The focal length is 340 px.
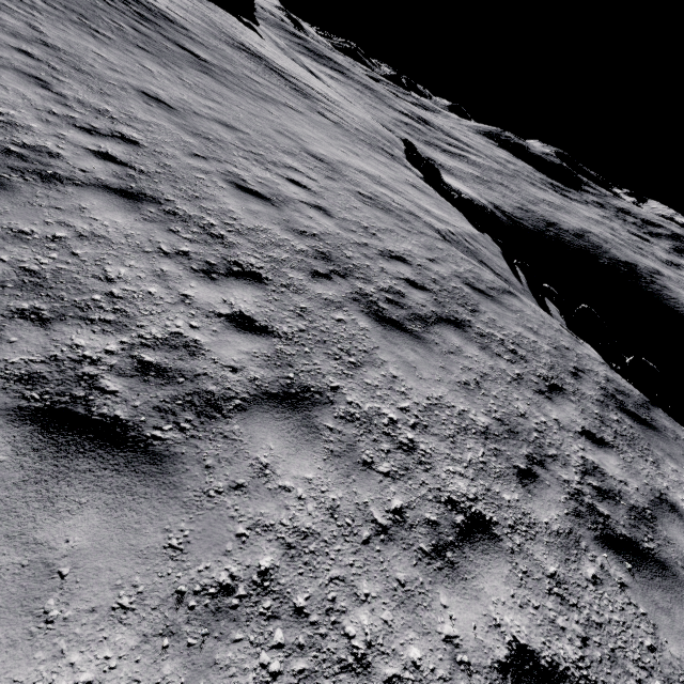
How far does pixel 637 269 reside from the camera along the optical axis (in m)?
77.9

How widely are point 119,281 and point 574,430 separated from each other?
6827 mm

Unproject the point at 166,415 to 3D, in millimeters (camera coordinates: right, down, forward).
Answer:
(-1492, 621, 2902)

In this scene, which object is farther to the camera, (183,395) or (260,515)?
(183,395)

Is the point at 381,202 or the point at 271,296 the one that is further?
the point at 381,202

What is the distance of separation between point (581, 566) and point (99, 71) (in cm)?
1281

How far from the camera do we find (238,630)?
2121 millimetres

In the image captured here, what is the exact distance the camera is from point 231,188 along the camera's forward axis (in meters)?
6.72

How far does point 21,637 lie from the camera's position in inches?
69.0

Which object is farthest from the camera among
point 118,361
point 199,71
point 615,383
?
point 199,71

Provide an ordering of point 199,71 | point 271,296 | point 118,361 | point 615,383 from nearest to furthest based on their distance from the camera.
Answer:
1. point 118,361
2. point 271,296
3. point 615,383
4. point 199,71

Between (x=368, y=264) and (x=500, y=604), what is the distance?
552 cm

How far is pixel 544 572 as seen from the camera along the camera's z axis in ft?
11.0

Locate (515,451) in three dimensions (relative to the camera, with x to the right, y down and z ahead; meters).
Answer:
(2.30, 1.45, 4.54)

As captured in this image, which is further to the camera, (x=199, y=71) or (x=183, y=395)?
(x=199, y=71)

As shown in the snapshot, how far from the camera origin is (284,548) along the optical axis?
255 cm

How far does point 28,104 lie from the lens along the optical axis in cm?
575

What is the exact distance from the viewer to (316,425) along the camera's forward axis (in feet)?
11.4

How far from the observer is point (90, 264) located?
12.3 ft

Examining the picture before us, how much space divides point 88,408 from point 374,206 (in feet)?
29.6

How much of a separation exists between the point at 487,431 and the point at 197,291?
4.17 metres

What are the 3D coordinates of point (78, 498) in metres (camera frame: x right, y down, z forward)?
(-1.74, 1.03, 2.25)

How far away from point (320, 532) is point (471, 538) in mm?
1575
